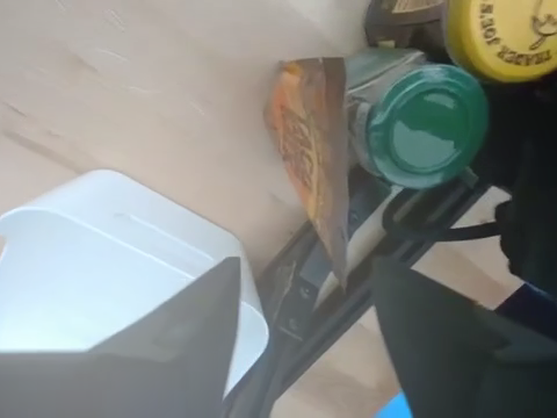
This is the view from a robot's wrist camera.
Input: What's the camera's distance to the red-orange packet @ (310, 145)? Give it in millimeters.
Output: approximately 150mm
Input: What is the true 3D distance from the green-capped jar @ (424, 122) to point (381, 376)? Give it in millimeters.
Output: approximately 267mm
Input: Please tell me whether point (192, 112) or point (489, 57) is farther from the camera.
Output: point (192, 112)
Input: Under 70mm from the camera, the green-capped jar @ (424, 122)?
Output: no
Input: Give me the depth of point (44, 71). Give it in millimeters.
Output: approximately 209mm
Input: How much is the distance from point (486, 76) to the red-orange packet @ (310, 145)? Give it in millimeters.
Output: approximately 67mm
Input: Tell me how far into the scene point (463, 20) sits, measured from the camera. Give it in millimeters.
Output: approximately 121mm
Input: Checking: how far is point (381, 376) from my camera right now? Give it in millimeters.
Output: approximately 326mm
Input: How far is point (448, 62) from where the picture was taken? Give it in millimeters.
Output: approximately 141mm
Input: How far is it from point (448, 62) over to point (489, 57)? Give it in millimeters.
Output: approximately 17mm
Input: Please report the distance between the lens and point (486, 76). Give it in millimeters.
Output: approximately 132mm
